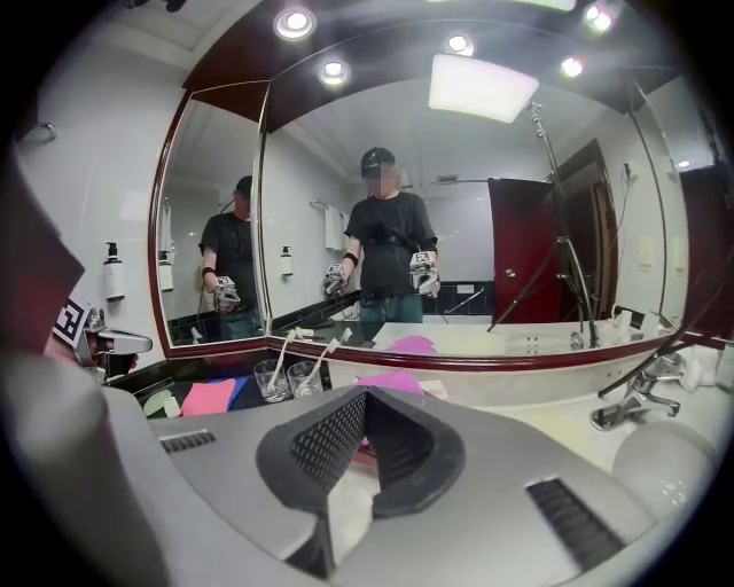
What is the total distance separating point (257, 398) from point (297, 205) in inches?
42.95

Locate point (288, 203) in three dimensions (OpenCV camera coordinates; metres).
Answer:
(-0.499, -0.580, 0.922)

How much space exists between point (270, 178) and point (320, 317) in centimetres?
98.2

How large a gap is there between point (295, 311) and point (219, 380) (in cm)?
62.3

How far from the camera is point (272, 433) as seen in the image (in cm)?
4.6

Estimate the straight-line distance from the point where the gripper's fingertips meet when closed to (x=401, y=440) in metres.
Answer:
0.05

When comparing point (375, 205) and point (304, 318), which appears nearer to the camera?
point (375, 205)

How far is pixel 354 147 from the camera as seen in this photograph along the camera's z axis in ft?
3.98

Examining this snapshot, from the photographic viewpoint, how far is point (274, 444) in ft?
0.14

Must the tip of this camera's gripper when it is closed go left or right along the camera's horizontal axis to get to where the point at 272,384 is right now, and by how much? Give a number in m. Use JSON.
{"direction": "left", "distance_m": 0.240}

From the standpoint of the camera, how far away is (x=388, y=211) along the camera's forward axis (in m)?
0.89

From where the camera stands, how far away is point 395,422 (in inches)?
2.88

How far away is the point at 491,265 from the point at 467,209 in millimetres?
837

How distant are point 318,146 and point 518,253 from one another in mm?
1921

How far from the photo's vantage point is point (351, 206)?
5.731ft

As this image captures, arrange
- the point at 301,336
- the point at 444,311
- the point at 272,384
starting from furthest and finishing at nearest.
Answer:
the point at 444,311 → the point at 301,336 → the point at 272,384

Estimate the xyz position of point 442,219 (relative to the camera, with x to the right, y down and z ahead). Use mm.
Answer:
(996, -1077, 2145)

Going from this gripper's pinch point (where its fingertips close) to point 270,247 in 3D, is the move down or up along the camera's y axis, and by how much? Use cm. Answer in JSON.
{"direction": "up", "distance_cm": 32.2}

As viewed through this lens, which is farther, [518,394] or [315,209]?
[315,209]

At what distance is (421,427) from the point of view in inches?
2.29

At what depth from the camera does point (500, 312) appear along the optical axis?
4.420 feet

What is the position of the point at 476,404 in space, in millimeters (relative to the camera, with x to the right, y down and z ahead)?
(239, 239, 313)

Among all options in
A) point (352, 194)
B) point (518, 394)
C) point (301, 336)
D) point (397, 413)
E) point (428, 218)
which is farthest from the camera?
point (352, 194)

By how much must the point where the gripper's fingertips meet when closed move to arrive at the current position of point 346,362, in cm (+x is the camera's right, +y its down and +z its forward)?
(-4.8, 10.4, 29.1)

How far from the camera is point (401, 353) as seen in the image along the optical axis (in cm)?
36.0

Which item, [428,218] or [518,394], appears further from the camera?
[428,218]

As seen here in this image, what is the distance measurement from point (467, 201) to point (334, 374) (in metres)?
2.60
